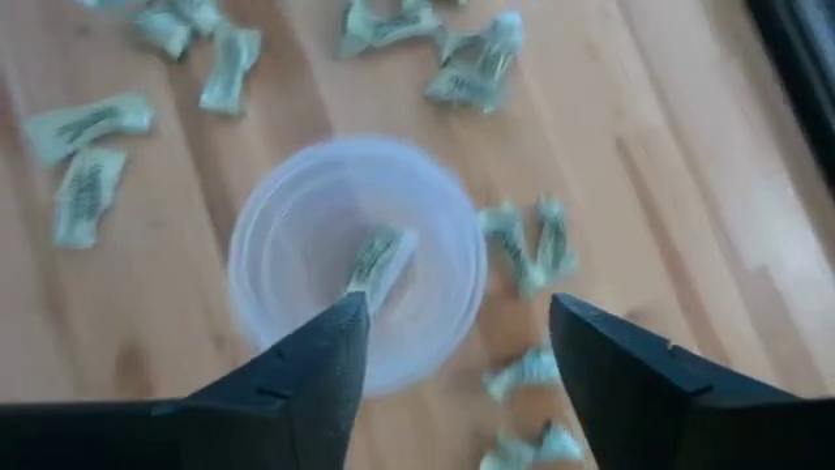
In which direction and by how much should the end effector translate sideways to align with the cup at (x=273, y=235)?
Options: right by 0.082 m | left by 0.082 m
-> left by 0.082 m
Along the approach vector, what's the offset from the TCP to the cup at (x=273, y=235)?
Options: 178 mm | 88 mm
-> 88 mm
